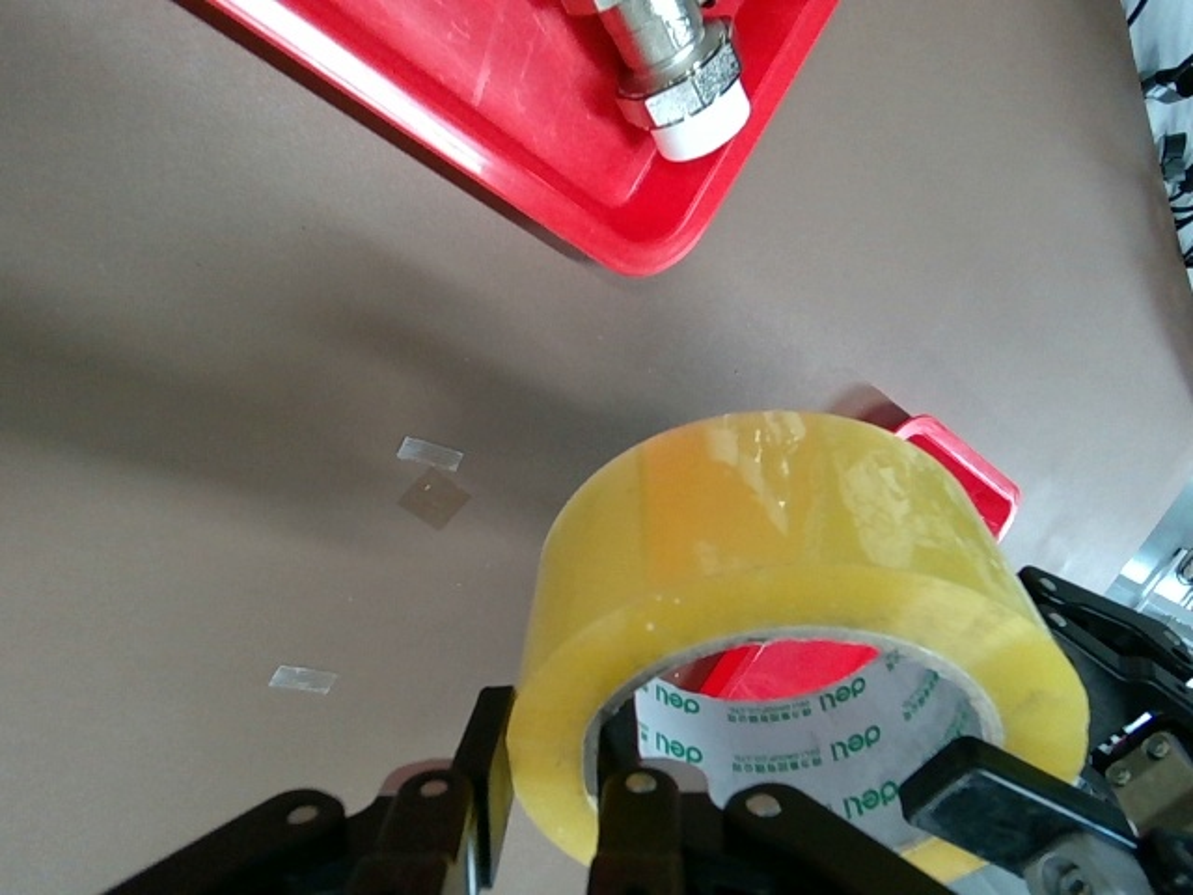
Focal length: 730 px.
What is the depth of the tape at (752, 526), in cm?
12.2
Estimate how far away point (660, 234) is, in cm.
31.8
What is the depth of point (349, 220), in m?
0.27
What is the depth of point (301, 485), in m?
0.31
